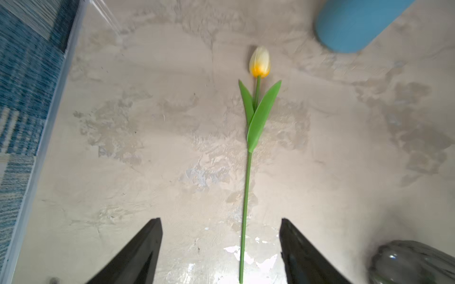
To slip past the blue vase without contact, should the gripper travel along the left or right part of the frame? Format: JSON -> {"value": "left"}
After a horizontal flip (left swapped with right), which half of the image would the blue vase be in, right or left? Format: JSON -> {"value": "left"}
